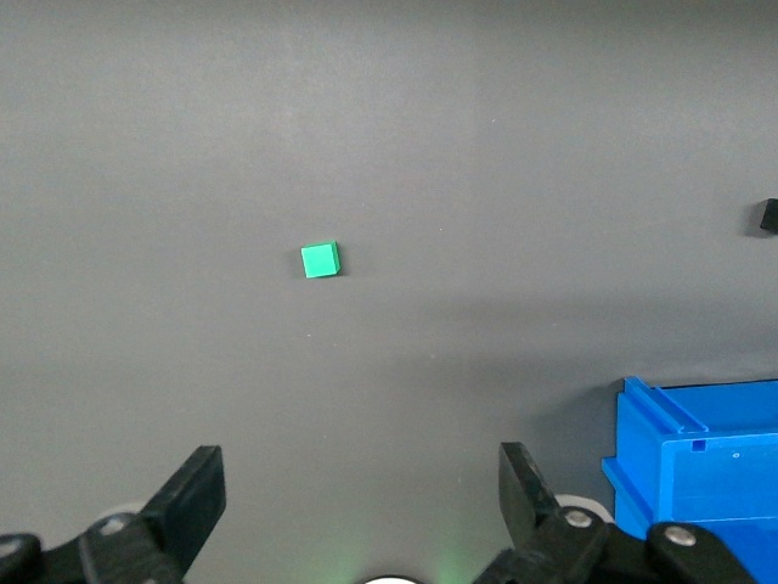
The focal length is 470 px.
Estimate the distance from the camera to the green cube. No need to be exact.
560 millimetres

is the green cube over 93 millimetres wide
No

